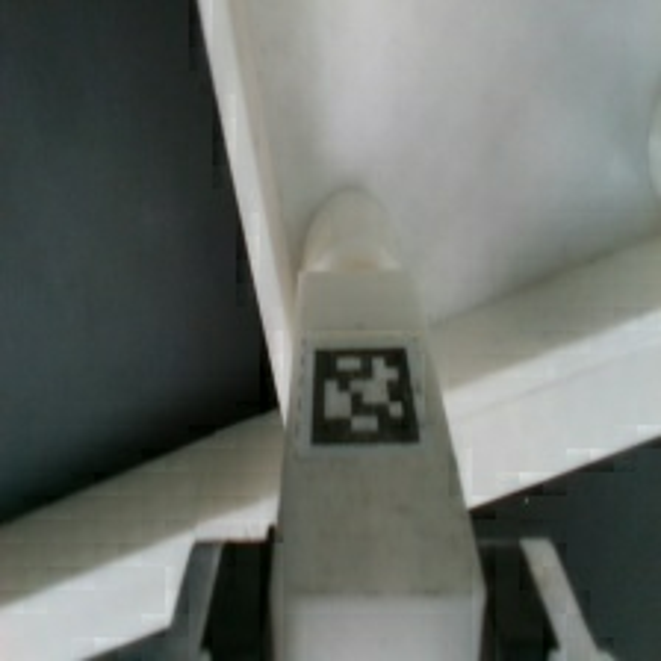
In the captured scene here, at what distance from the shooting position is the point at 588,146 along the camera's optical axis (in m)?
0.14

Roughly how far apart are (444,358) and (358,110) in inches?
2.00

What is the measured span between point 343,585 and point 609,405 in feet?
0.37

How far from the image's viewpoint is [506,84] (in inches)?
5.50

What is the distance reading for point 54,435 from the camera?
171 millimetres

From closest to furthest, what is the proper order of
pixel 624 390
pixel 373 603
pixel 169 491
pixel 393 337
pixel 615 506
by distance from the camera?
pixel 373 603 → pixel 393 337 → pixel 624 390 → pixel 169 491 → pixel 615 506

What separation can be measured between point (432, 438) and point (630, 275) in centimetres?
10.2

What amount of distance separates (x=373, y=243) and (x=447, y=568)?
0.240 feet

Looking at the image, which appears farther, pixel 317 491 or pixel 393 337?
pixel 393 337

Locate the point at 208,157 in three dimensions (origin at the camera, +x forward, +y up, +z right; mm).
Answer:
(147, 30, -40)

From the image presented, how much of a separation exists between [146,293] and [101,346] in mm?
21

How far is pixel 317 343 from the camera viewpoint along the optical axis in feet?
0.30

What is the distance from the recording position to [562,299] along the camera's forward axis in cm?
14.7

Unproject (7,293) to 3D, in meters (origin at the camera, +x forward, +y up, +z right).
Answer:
(0.157, 0.006, -0.110)

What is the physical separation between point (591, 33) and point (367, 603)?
0.406 ft

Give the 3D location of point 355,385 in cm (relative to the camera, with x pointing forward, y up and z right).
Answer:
(8.6, -0.6, 0.4)

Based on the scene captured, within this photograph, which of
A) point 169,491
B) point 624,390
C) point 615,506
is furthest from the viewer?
point 615,506

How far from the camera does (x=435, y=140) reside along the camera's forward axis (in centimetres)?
14.3

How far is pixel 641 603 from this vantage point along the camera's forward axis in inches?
8.01

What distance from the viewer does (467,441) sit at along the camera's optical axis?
0.466 ft

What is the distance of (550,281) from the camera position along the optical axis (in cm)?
15.4

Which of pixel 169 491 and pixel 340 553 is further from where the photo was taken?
pixel 169 491

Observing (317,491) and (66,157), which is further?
(66,157)
